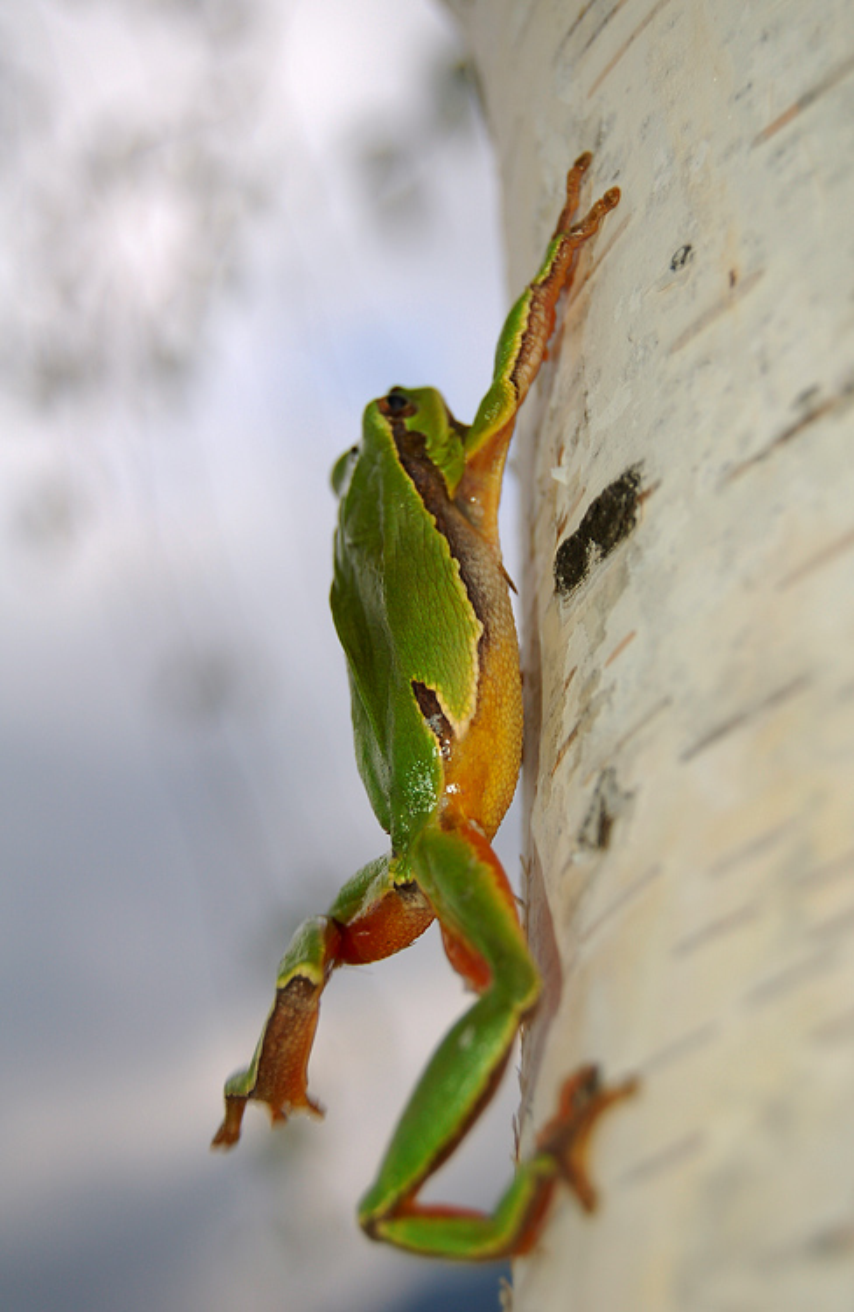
length estimate for the green tree frog @ (x=433, y=784): 9.5 cm
the green tree frog @ (x=433, y=784) depth estimate: 11.4 cm
